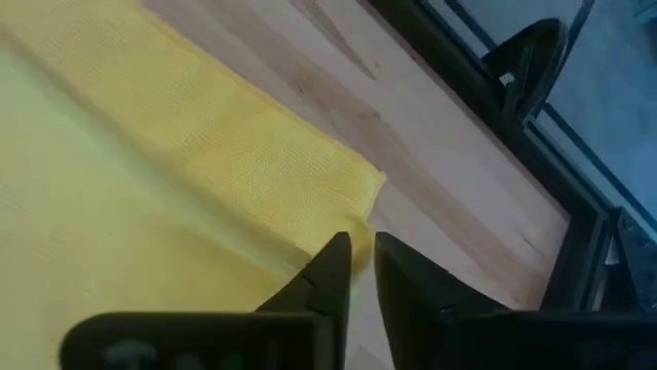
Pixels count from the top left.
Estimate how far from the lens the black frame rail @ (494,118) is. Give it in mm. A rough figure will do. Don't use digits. Two hundred forty-one millimetres
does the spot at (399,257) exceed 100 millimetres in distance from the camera No
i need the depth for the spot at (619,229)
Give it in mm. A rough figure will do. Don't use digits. Two hundred fifty-two millimetres
